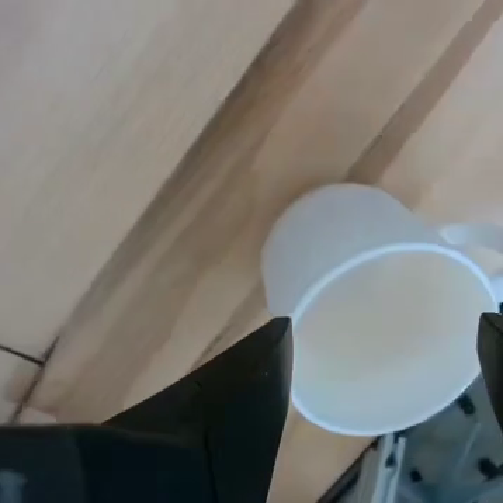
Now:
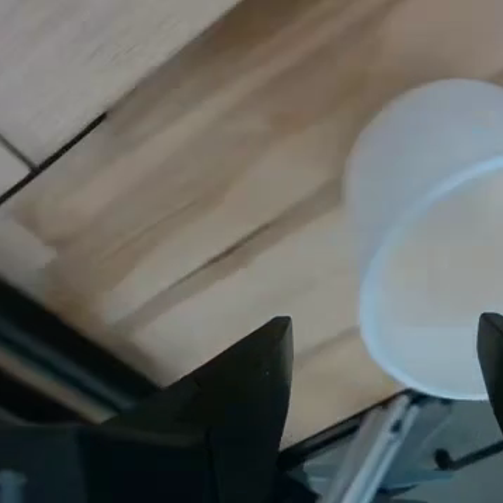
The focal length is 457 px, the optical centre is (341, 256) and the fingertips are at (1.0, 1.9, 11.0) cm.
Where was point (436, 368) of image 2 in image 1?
[368, 416]
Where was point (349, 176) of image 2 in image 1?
[265, 279]
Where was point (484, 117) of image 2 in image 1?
[355, 216]
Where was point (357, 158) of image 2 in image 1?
[265, 268]
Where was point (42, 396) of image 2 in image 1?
out of view
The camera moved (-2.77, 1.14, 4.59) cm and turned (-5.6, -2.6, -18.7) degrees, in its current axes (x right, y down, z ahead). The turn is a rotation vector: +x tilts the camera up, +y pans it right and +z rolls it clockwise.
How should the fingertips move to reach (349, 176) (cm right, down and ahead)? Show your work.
In image 1: (265, 279)
Lens distortion: small
Without the rotation = (265, 279) rotated by (5.6, 2.6, 18.7) degrees = (290, 213)
Disparity in x = 290 − 349 = -59 px
Pixels from centre = 290 − 341 = -51 px
Depth = (focal length × move right − pixels from centre × move ahead) / disparity = (457 × (-2.77) − (-51) × 4.59) / (-59) = (-1265.89 − (-234.09)) / (-59) = -1031.8 / (-59) = 17.5 cm
Right of the camera = (x − centre x) × depth / focal length = (349 − 341) × 17.5 / 457 = 0.3 cm
Down from the camera = (y − centre y) × depth / focal length = (176 − 256) × 17.5 / 457 = -3.1 cm
Offset = (right, down, depth) − fingertips = (0.3, -3.1, 17.5) − (1.0, 1.9, 11.0) = (-0.7, -5.0, 6.5) cm
Between the fingers? no
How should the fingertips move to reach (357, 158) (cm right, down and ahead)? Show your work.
In image 1: (265, 268)
Lens distortion: small
Without the rotation = (265, 268) rotated by (5.6, 2.6, 18.7) degrees = (293, 202)
Disparity in x = 293 − 357 = -64 px
Pixels from centre = 293 − 341 = -48 px
Depth = (focal length × move right − pixels from centre × move ahead) / disparity = (457 × (-2.77) − (-48) × 4.59) / (-64) = (-1265.89 − (-220.32)) / (-64) = -1045.57 / (-64) = 16.3 cm
Right of the camera = (x − centre x) × depth / focal length = (357 − 341) × 16.3 / 457 = 0.6 cm
Down from the camera = (y − centre y) × depth / focal length = (158 − 256) × 16.3 / 457 = -3.5 cm
Offset = (right, down, depth) − fingertips = (0.6, -3.5, 16.3) − (1.0, 1.9, 11.0) = (-0.4, -5.4, 5.3) cm
Between the fingers? no
